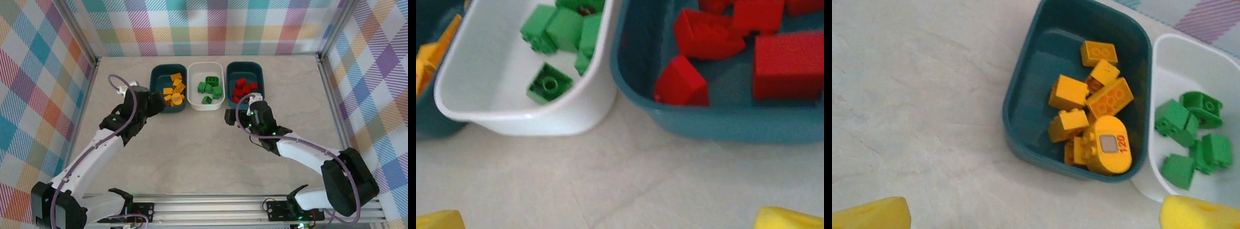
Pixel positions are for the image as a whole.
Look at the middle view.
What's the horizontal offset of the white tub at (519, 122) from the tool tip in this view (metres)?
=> 0.065m to the left.
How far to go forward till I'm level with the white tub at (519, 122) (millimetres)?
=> 123mm.
